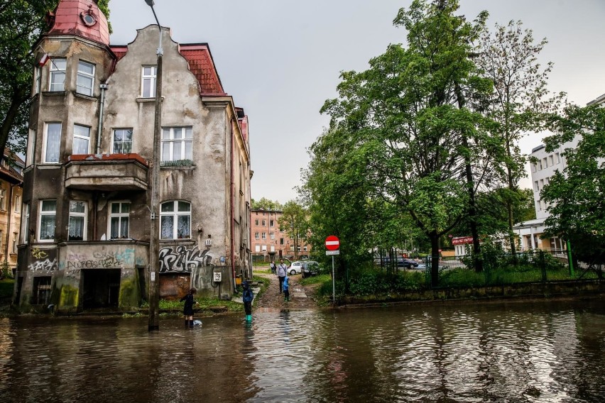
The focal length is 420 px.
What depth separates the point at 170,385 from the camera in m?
6.65

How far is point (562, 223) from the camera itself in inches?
769

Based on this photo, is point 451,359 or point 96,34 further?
point 96,34

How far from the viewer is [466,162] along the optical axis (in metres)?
20.1

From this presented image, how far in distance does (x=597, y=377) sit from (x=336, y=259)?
1635cm

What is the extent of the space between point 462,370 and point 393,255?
13.6m

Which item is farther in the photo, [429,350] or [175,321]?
[175,321]

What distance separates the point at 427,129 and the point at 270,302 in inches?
462

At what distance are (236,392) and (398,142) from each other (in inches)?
676

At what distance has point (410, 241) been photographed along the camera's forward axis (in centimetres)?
1956

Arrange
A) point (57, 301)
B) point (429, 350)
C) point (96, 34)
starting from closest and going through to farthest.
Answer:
point (429, 350), point (57, 301), point (96, 34)

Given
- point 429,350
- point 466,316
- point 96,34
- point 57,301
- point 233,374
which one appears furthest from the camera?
point 96,34

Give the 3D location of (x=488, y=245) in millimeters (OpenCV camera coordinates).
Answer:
(9138, 2141, 20469)

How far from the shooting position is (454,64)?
2066cm

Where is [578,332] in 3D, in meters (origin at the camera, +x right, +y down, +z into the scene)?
(7.03, 3.34, 10.63)

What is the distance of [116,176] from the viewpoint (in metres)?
19.2

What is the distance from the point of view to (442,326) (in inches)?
497

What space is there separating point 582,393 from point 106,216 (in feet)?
66.6

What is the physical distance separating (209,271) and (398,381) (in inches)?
594

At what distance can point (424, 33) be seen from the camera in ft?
72.3

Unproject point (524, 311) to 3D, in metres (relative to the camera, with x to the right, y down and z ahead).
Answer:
(8.46, 4.18, 15.92)

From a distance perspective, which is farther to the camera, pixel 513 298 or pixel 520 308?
pixel 513 298

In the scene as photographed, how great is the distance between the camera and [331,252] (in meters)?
19.2
